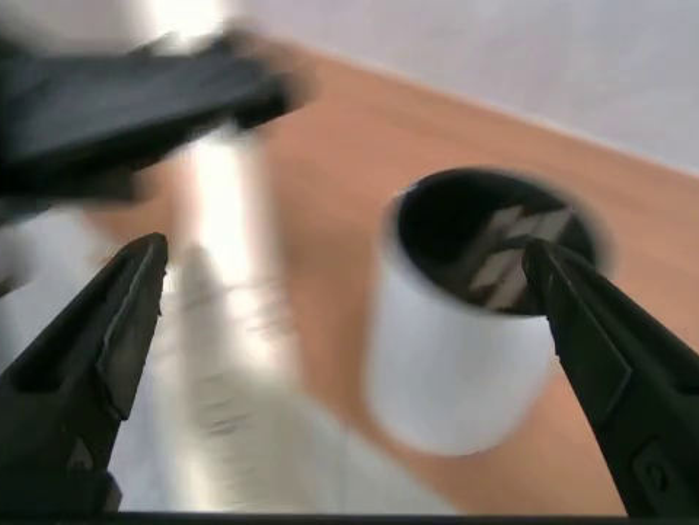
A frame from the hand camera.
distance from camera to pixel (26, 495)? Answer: The camera is 5.9 cm from pixel (26, 495).
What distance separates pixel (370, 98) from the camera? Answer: Close to 88.7 cm.
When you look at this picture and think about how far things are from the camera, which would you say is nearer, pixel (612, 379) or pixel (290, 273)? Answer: The closer one is pixel (612, 379).
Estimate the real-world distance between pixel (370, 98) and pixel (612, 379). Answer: About 85.7 cm, straight-line.
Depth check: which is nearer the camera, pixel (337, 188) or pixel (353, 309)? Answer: Pixel (353, 309) sits closer.
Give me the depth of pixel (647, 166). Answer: I'd estimate 72.5 cm.
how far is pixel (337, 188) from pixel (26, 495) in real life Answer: They're about 69.9 cm apart.
